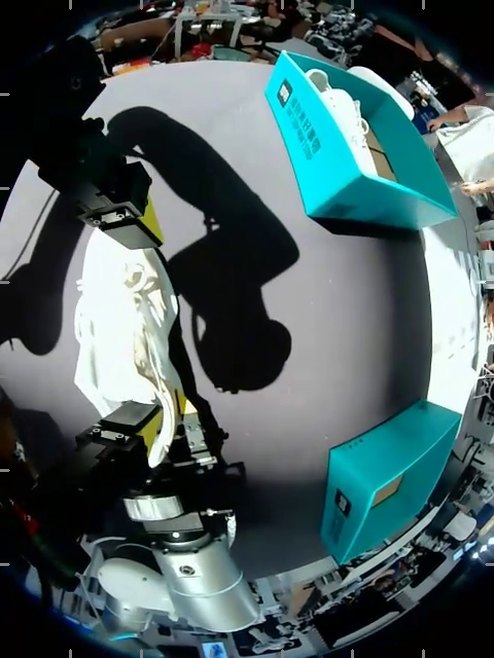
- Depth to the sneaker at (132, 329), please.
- approximately 18.0 centimetres
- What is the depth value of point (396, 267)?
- approximately 34.1 centimetres
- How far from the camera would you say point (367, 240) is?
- approximately 32.4 centimetres
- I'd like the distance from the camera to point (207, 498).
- approximately 30.4 centimetres
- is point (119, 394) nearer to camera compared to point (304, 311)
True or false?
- true
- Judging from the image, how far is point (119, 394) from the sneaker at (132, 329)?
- approximately 6.3 centimetres
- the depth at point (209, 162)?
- approximately 26.8 centimetres
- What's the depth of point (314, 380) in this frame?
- approximately 32.1 centimetres
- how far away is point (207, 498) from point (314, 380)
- approximately 29.1 centimetres
